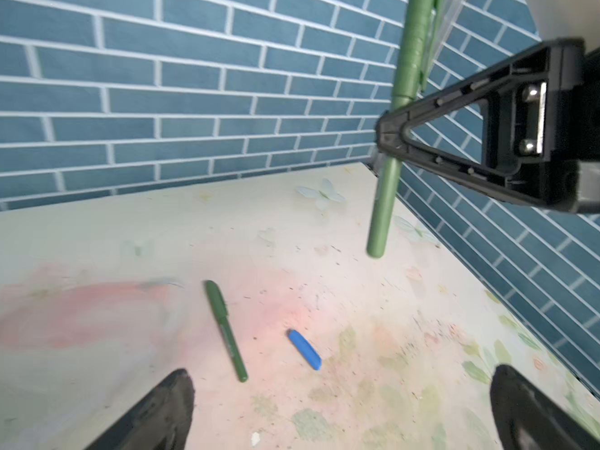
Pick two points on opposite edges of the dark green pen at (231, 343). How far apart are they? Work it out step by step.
True size ≈ 13.8 cm
Edge pixels: (209, 280), (245, 380)
Size in the image = sqrt((245 - 209)^2 + (380 - 280)^2) = 106 px
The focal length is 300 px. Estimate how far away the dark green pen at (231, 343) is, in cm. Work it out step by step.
Depth = focal length * true size / size in the image = 300 * 13.8 / 106 = 39.1 cm
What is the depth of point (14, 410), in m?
0.282
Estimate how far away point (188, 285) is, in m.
0.428
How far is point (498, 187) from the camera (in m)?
0.131
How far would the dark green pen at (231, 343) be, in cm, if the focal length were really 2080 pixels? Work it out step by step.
Depth = focal length * true size / size in the image = 2080 * 13.8 / 106 = 270.8 cm
